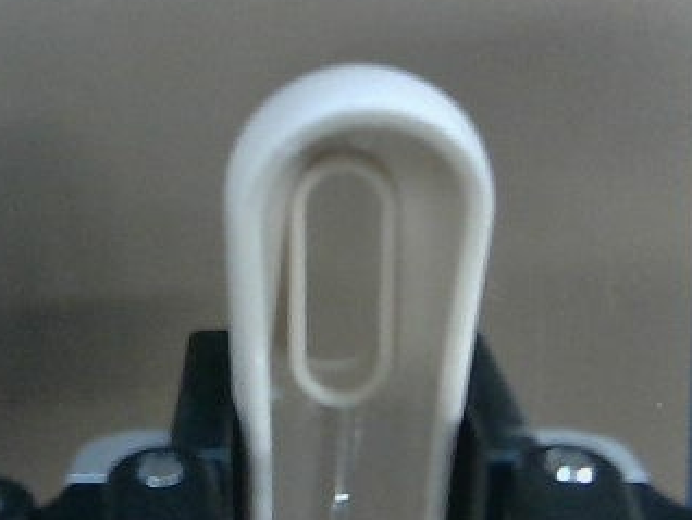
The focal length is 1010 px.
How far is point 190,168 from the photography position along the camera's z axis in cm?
19.7

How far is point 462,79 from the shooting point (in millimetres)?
198

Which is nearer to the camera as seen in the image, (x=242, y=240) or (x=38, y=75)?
(x=242, y=240)

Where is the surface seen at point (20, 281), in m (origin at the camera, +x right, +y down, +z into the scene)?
(-0.066, 0.005, 0.201)

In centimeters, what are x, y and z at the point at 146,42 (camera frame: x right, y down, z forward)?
(-3.8, -4.2, 18.9)

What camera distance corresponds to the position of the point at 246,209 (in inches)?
4.97

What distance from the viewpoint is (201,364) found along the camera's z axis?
0.139 metres

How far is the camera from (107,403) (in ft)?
0.689

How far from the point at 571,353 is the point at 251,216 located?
4.34 inches

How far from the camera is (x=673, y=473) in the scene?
227 millimetres

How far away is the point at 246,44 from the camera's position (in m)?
0.191

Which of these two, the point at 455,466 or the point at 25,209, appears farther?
the point at 25,209

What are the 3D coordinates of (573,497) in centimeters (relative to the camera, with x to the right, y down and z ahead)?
(2.3, 2.4, 10.6)

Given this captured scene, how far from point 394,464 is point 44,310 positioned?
0.285ft

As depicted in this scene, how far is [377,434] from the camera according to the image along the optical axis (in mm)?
153

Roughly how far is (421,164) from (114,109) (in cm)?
8.2

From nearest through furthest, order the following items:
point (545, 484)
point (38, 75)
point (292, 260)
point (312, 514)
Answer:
1. point (545, 484)
2. point (292, 260)
3. point (312, 514)
4. point (38, 75)

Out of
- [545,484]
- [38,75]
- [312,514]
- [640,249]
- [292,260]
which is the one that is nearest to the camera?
[545,484]

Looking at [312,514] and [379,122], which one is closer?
[379,122]

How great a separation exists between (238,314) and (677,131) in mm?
114

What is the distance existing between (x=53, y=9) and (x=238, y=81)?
0.125 feet

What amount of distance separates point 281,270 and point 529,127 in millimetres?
83

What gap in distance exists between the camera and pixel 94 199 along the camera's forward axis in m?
0.197
